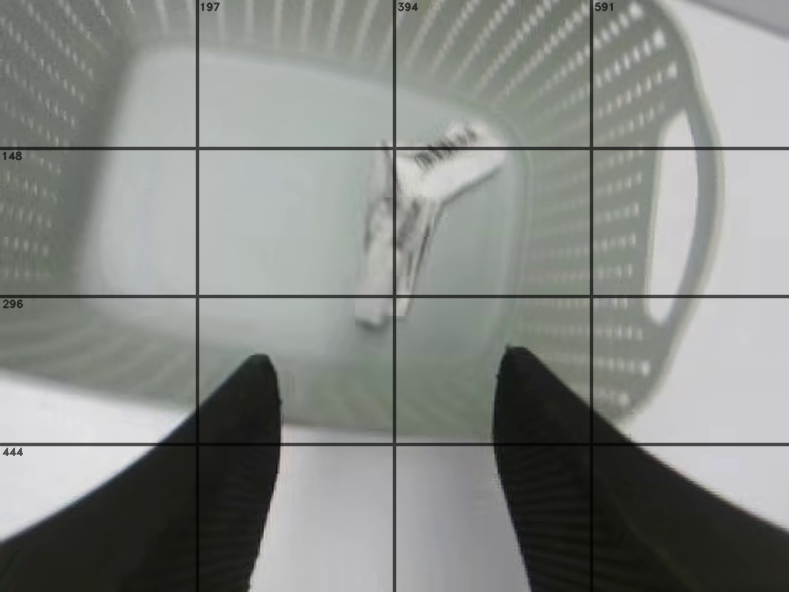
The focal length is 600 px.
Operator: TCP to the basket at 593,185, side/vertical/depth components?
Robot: right by 74 mm / up by 12 mm / forward by 107 mm
